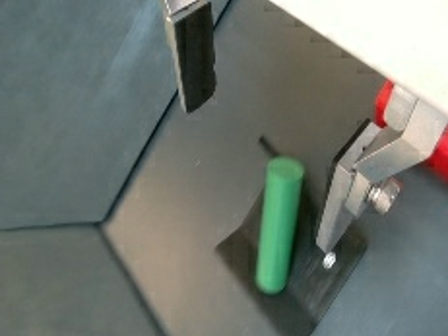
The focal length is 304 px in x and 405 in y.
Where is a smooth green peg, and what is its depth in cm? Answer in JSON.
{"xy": [281, 228], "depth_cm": 27.9}
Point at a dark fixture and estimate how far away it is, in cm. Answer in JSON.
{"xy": [311, 305], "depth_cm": 32.0}
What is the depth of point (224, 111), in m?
0.391
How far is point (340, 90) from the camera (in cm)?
33.7
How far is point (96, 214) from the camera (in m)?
0.442
